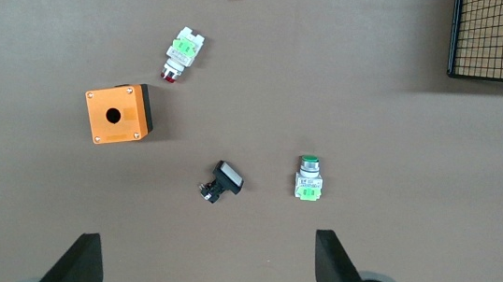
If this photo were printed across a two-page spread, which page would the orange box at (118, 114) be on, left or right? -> left
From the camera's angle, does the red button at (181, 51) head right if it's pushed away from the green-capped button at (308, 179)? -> no
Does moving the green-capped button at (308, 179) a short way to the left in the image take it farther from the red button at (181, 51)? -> no
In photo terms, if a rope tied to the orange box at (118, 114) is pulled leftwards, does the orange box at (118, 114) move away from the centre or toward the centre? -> away from the centre
